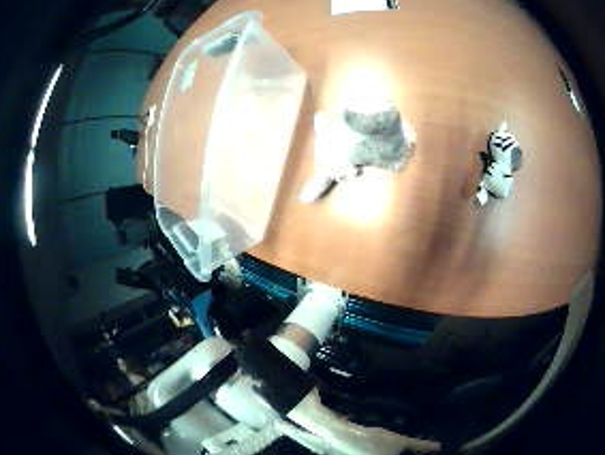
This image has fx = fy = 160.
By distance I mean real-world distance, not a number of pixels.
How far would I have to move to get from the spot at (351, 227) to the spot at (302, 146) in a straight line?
Roughly 18.4 cm.
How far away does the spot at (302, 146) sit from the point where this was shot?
Looks like 29.3 cm.
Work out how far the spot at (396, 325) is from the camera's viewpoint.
Maybe 33.0 cm.
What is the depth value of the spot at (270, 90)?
It's roughly 18.5 cm from the lens.
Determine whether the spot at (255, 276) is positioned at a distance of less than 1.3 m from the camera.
Yep
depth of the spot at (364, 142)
Its depth is about 17.9 cm.
